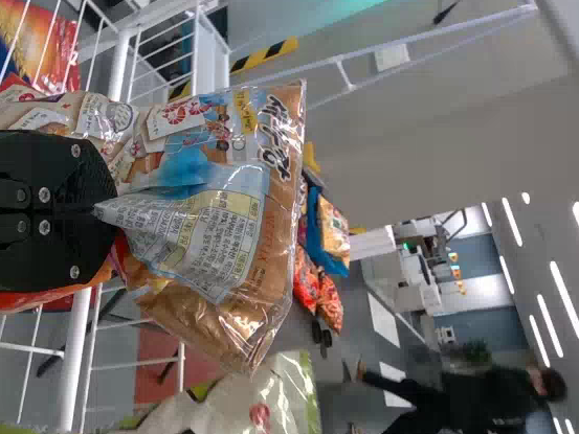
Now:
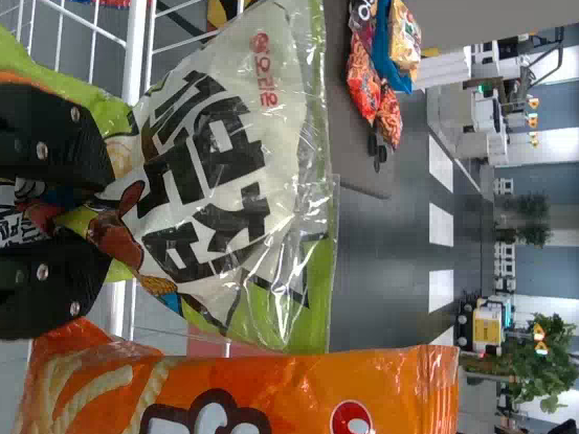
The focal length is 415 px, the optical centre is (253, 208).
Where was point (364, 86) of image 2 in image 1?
[303, 279]
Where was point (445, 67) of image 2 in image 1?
[372, 241]
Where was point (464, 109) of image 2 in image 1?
[395, 269]
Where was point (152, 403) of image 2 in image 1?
out of view
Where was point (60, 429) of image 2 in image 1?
out of view
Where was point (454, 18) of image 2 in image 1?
[373, 204]
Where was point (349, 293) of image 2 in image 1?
out of view
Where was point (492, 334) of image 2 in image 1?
out of view
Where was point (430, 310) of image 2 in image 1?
out of view
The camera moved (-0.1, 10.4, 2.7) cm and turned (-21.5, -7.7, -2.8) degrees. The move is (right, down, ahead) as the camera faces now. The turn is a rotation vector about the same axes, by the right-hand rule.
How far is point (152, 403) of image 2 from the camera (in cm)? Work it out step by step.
In image 1: out of view, so can't triangulate
Estimated depth ≈ 17.1 cm
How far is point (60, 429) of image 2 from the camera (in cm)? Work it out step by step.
In image 1: out of view, so can't triangulate
Estimated depth ≈ 18.7 cm
